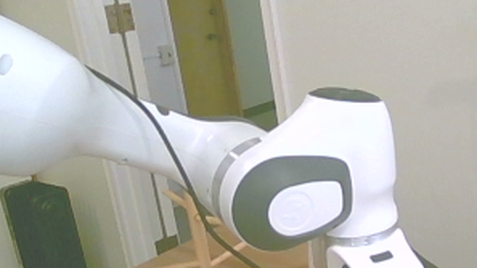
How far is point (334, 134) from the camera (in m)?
0.55
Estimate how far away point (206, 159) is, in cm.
58.2
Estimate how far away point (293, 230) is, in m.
0.53
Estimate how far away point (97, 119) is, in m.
0.52
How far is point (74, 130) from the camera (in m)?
0.46
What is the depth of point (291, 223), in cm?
52.8
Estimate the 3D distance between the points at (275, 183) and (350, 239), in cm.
11.1
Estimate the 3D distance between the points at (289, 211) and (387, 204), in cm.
11.2
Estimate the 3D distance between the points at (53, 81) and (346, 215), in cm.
26.0
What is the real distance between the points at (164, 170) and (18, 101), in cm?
20.7
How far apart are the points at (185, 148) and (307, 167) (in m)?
0.14
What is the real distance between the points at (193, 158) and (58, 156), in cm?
16.0
